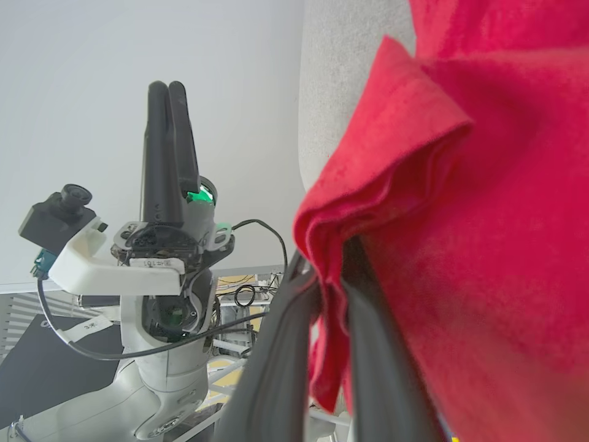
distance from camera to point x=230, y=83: 58 centimetres
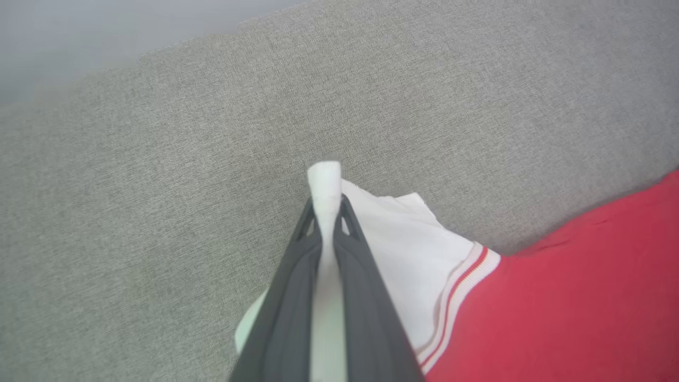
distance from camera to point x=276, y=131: 18 centimetres
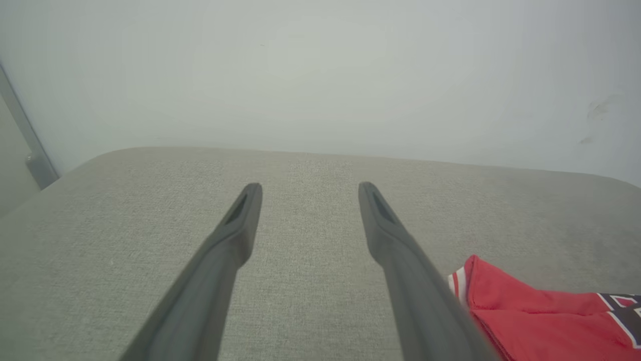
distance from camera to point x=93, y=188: 32 centimetres
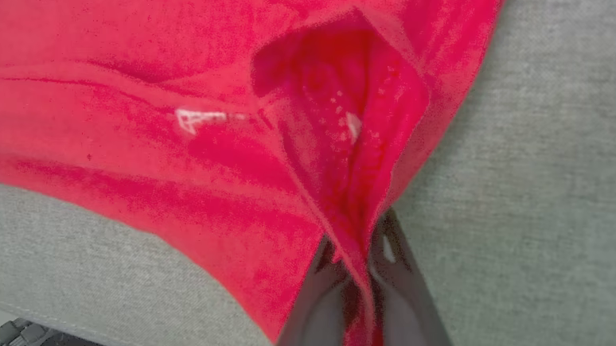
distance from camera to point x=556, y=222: 10 centimetres
